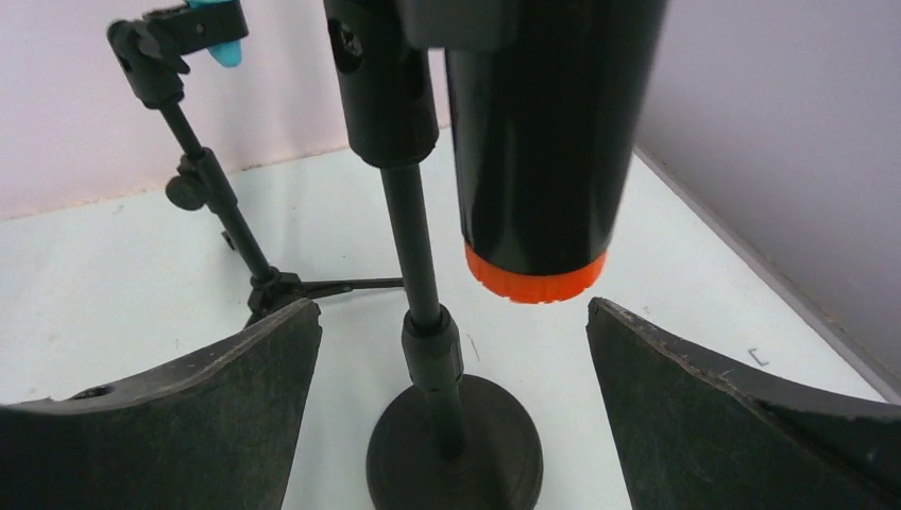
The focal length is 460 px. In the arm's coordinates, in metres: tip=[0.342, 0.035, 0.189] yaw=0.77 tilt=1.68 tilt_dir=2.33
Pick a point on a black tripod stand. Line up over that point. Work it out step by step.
Black tripod stand: at (180, 31)
Where the gripper would land: (485, 488)
Error right in the image ≈ -0.137 m
Error up in the image ≈ 0.154 m
Image right, in the arm's axes = (cos(yaw), sin(yaw)) = (cos(0.77), sin(0.77)) = (0.718, 0.696)
Image up, in the arm's axes = (-sin(yaw), cos(yaw)) = (-0.696, 0.718)
Move = error right · image right + error up · image up = -0.137 · (0.718, 0.696) + 0.154 · (-0.696, 0.718) = (-0.206, 0.015) m
Goal = tip + move = (0.342, 0.035) + (-0.206, 0.015) = (0.136, 0.050) m
Distance to move = √((-0.206)² + 0.015²) = 0.207 m
Lined up already (within 0.02 m)? 0.207 ≥ 0.02, so no
